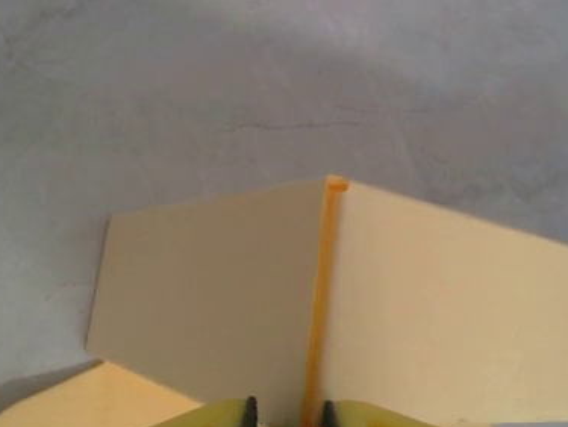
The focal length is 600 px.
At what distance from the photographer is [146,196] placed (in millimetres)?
183

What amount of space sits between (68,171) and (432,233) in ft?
0.364

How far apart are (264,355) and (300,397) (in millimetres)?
12

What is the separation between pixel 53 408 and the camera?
0.162 metres

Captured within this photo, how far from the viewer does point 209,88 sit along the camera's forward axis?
0.656 ft

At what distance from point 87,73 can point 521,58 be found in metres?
0.229

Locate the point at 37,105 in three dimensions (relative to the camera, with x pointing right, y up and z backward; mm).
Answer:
(-70, 31, -167)

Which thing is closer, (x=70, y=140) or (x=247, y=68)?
(x=70, y=140)

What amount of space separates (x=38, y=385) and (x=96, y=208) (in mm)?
51

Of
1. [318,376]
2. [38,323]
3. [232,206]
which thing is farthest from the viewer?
[38,323]

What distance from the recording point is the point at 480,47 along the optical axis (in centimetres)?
28.9

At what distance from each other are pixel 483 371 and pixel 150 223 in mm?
83

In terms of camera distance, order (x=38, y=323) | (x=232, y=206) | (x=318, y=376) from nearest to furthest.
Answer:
(x=318, y=376) < (x=232, y=206) < (x=38, y=323)

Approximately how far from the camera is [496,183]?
285 millimetres

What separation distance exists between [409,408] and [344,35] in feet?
0.567

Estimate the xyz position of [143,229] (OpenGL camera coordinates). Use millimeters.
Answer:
(-35, -4, -150)

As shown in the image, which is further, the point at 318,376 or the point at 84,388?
the point at 84,388

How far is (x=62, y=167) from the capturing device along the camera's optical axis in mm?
170

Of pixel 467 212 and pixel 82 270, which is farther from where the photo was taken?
pixel 467 212

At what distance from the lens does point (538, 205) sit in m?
0.304

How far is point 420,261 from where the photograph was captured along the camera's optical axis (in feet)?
0.337

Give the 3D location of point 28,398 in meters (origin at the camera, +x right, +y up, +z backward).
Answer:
(-0.069, -0.050, -0.159)

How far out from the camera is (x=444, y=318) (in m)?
0.106
